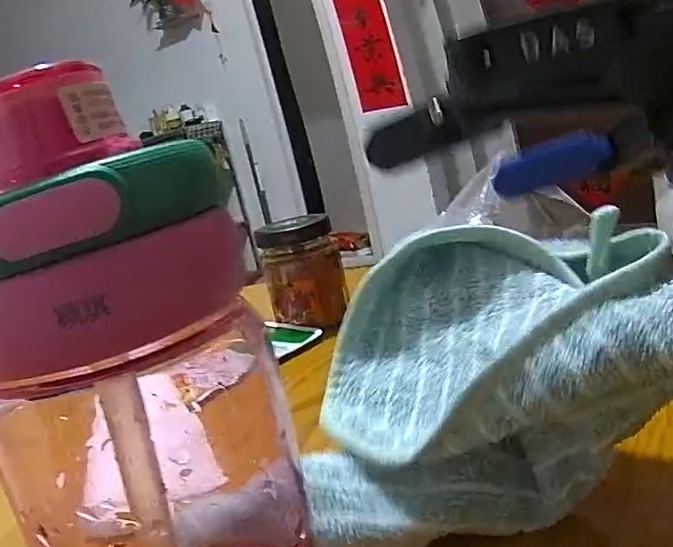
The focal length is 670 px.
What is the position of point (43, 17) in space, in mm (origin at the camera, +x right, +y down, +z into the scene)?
(-1534, -1512, 3262)

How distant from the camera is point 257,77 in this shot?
293.4 cm

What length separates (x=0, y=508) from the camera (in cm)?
34.6

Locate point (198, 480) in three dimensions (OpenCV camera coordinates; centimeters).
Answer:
(-2.5, 3.8, 11.5)

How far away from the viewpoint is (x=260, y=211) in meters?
3.12

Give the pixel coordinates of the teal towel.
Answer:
[486,358]

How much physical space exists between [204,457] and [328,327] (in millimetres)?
443

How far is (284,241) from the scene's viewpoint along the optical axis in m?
0.54

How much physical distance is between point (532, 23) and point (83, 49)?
3.53 metres

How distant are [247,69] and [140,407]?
9.880ft

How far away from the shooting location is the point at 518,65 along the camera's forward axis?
183 mm

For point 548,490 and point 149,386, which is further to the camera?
point 548,490

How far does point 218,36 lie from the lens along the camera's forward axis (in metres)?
2.94

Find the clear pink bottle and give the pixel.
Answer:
(157,501)

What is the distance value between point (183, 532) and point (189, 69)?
317.2 centimetres

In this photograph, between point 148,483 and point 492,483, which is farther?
point 492,483

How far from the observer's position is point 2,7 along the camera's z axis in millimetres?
3353

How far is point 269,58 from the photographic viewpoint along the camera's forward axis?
287.7cm
